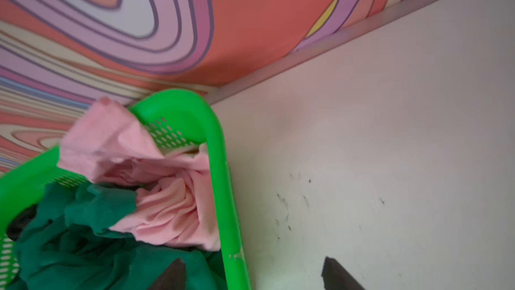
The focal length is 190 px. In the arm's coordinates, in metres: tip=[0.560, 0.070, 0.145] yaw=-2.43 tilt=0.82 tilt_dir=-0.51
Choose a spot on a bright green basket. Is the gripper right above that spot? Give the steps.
Bright green basket: at (175, 114)
Where the gripper would land: (289, 243)
Error right in the picture ≈ -0.095 m
Error up in the picture ≈ 0.121 m
Picture right, in the arm's axes = (cos(yaw), sin(yaw)) = (cos(-2.43), sin(-2.43)) = (-0.757, -0.653)
Picture up, in the arm's axes = (-sin(yaw), cos(yaw)) = (0.653, -0.757)
Move = error right × picture right + error up × picture up = -0.095 × (-0.757, -0.653) + 0.121 × (0.653, -0.757) = (0.151, -0.030) m
Goal = tip + move = (0.560, 0.070) + (0.151, -0.030) = (0.711, 0.040) m
Distance to move = √(0.151² + (-0.030)²) = 0.154 m
Lined up (within 0.02 m)? 0.154 ≥ 0.02, so no
